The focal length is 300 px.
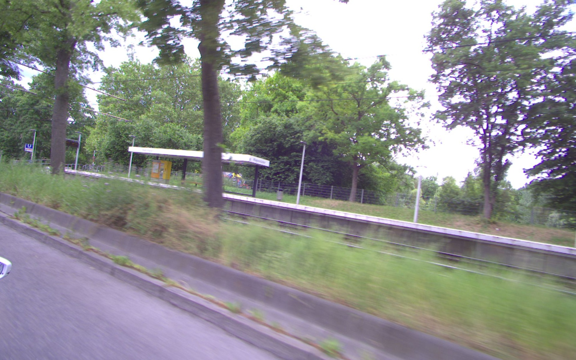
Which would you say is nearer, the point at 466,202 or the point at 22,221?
the point at 22,221

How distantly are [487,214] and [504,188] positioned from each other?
4.09 meters

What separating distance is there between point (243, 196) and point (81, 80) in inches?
465

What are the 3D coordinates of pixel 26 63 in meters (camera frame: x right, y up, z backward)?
(-10.96, 5.00, -12.36)

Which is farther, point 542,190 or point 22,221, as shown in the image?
point 542,190

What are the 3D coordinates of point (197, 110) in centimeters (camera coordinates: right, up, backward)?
(-1549, 1253, -4991)

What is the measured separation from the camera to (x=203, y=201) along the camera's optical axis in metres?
6.63

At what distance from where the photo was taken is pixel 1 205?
7.36 m

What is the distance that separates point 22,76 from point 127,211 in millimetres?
14847

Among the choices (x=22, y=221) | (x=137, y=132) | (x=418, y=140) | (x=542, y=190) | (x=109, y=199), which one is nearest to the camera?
(x=109, y=199)

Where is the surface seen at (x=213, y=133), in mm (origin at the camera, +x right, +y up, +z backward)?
(-1667, 1145, -6493)

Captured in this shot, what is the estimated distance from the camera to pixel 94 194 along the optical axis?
18.5ft

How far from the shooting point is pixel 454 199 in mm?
19729

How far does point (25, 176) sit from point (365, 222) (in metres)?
13.6

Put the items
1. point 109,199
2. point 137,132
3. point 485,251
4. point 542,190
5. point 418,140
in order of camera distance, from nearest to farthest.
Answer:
point 109,199 → point 485,251 → point 542,190 → point 418,140 → point 137,132

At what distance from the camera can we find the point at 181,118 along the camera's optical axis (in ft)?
138

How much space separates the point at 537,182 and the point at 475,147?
6.46 metres

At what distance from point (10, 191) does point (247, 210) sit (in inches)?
515

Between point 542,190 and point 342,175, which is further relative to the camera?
point 342,175

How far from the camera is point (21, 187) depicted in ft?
24.9

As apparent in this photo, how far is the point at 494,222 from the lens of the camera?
1703 centimetres

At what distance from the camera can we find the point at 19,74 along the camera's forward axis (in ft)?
47.7

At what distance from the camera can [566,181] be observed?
17242mm
